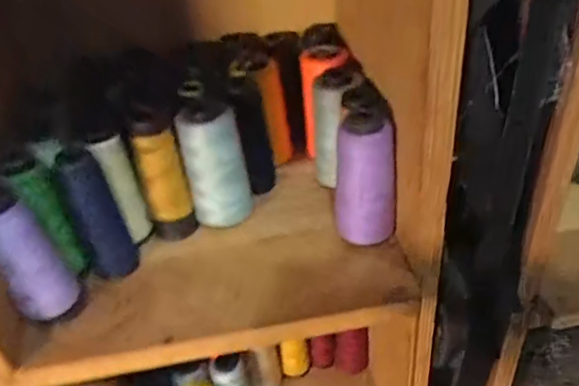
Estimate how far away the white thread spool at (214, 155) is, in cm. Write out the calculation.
Opposite edges: (199, 99), (229, 227)
Physical size ~ 12.0 cm
Apparent size = sqrt((229 - 199)**2 + (227 - 99)**2) = 131 px
Focal length ~ 540 px
Distance = focal length * physical size / apparent size = 540 * 12.0 / 131 = 49.5 cm
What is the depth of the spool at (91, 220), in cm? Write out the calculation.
Opposite edges: (68, 146), (123, 277)
Physical size ~ 11.9 cm
Apparent size = sqrt((123 - 68)**2 + (277 - 146)**2) = 142 px
Distance = focal length * physical size / apparent size = 540 * 11.9 / 142 = 45.3 cm
